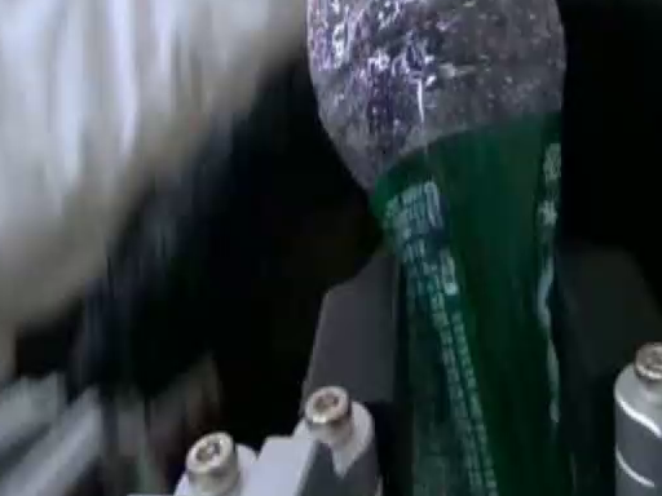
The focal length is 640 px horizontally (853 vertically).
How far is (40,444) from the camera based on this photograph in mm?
223

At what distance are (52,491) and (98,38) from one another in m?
0.384

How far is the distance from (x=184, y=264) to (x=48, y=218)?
32.5 cm

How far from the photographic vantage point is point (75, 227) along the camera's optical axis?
1.724 feet

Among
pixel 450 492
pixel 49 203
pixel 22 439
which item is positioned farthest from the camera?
pixel 49 203

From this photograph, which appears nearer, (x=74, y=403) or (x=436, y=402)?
(x=436, y=402)

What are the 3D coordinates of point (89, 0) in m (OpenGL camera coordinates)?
(-0.189, 0.149, -0.529)

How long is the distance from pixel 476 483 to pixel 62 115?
479 mm

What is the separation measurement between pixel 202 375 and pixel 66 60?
13.64 inches

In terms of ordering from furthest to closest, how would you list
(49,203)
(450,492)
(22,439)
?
1. (49,203)
2. (22,439)
3. (450,492)

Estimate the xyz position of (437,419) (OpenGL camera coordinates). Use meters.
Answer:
(0.019, -0.022, -0.111)

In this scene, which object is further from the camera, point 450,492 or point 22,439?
point 22,439

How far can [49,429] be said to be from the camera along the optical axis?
0.229m

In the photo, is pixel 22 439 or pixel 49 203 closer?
pixel 22 439

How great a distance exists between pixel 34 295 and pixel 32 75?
0.125m

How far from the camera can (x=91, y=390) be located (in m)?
0.236

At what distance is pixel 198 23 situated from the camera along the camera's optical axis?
1.792ft

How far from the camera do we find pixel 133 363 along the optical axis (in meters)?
0.237

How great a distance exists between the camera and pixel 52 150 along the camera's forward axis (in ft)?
1.690

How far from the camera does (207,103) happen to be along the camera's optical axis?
1.810 ft

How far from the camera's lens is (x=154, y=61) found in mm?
537

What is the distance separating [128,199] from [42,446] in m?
0.331

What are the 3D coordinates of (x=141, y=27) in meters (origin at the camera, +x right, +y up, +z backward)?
(-0.151, 0.136, -0.536)
